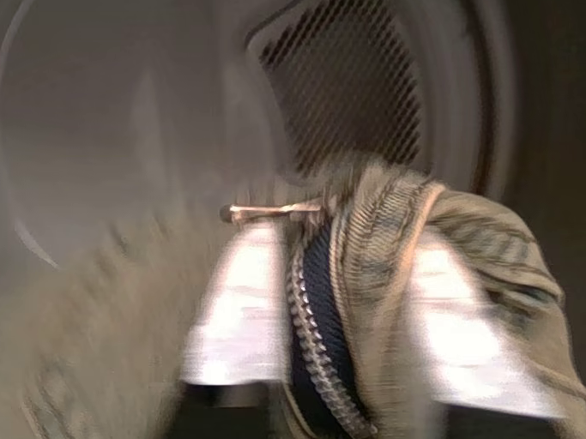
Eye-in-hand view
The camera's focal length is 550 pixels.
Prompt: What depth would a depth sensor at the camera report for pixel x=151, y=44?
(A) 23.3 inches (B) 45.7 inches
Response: A

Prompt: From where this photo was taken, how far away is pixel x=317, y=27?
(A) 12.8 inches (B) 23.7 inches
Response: B

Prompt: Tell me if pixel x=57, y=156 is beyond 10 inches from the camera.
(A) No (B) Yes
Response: B

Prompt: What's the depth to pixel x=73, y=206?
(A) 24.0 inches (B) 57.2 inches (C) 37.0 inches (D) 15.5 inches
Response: A

